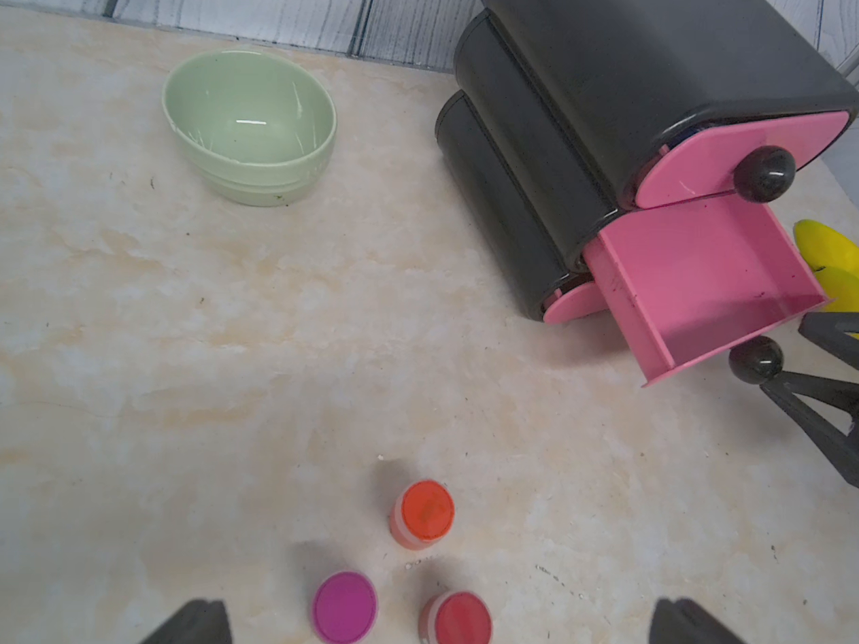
Q: Which way in the onboard image, up or down, gets the tool pointing at the red can at pixel (453, 616)?
A: down
Q: From fingertips to the orange can at pixel (422, 514), what's the distance? Answer in millimetres. A rough figure will do. Write numbers in words.
A: one hundred fifty-eight millimetres
Q: Along the gripper's forward direction, how far do the fingertips have left to the red can at pixel (453, 616)? Answer in millimetres. A rough figure will do. Write numbers in words.
A: eighty-seven millimetres
Q: What lateral offset separates the red can at pixel (453, 616) from the gripper's fingertips? Answer in millimetres. A rough figure will do. Write numbers in words.
A: fifteen millimetres to the right
